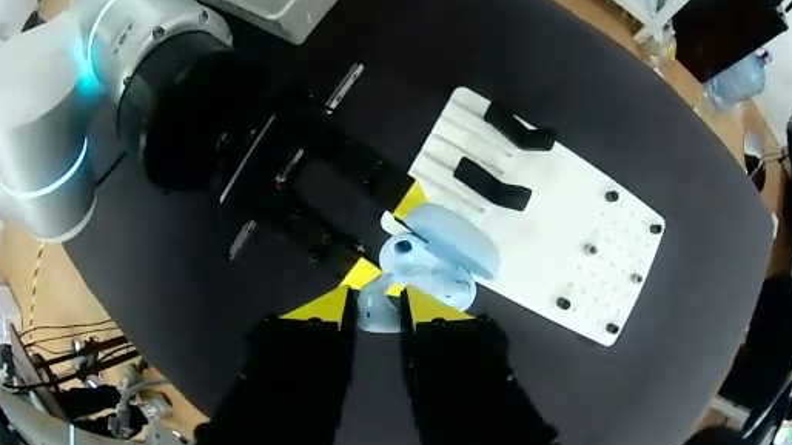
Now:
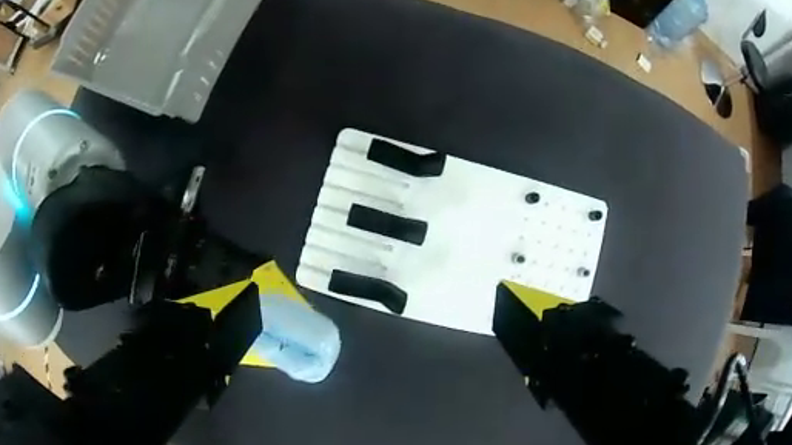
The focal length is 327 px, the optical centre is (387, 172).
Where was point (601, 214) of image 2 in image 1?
[660, 230]
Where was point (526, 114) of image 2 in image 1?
[616, 121]
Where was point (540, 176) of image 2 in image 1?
[618, 179]
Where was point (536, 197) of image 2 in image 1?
[615, 197]
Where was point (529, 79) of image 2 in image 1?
[623, 90]
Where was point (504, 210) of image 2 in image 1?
[587, 200]
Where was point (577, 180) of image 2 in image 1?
[646, 193]
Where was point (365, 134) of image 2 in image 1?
[479, 97]
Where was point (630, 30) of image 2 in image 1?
[690, 80]
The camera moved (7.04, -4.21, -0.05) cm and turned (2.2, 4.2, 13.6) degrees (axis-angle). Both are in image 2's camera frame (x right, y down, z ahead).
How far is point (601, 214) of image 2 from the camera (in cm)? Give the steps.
Match in image 1: (660, 230)
Lens distortion: too large to triangulate
Depth: about 28.7 cm
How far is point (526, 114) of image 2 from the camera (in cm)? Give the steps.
Match in image 1: (616, 121)
Lens distortion: too large to triangulate
Depth: about 32.3 cm
